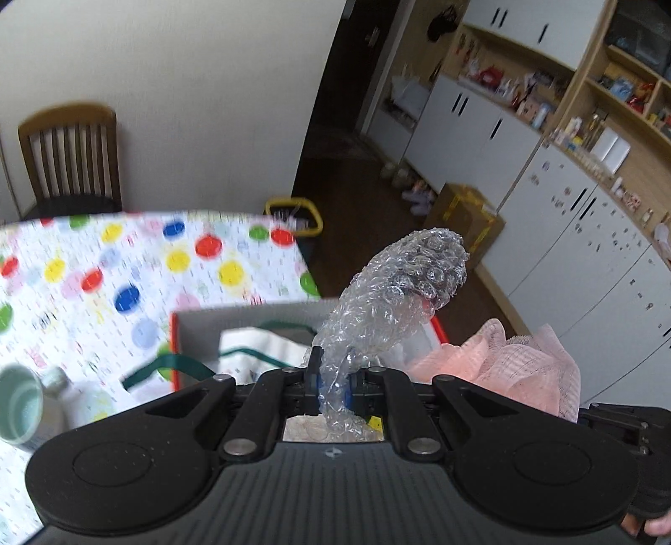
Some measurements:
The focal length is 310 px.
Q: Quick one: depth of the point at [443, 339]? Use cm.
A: 32.2 centimetres
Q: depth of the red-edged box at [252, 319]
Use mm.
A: 296 millimetres
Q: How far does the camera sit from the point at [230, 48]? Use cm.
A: 77.8 centimetres
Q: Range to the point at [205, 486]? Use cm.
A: 4.4 centimetres
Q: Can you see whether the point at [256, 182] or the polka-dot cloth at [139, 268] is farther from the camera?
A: the point at [256, 182]
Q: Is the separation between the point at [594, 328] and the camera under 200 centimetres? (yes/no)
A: yes
